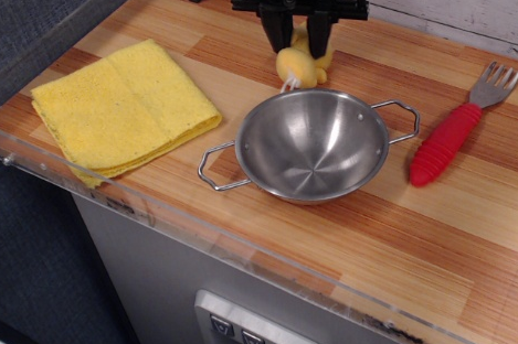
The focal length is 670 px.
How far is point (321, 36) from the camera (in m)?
0.486
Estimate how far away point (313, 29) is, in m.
0.481
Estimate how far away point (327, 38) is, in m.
0.487
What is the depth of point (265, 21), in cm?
48.5
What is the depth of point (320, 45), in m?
0.494
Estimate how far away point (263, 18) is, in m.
0.483
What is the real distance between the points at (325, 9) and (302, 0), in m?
0.022
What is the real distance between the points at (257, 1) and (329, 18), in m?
0.055
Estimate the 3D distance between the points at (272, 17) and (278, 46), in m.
0.031
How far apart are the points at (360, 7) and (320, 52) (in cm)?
4.9
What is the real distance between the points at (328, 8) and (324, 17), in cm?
0.7
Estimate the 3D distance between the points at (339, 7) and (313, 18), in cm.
2.1
